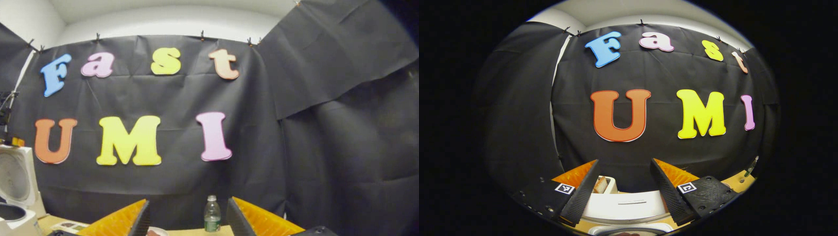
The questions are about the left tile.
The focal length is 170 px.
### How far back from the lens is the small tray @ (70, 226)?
About 39.8 centimeters

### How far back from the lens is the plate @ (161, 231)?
About 54.4 centimeters

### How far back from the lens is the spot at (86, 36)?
About 126.9 centimeters

